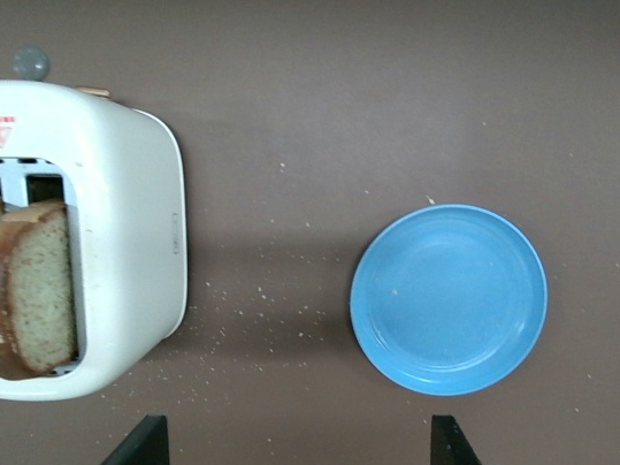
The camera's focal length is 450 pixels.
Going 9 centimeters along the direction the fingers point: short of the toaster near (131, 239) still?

Yes.

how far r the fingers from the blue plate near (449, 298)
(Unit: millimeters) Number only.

331

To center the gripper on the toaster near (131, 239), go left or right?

left

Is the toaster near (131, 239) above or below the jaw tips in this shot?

Above.

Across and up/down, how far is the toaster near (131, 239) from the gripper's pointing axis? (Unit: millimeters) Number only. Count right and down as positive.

[-132, -60]

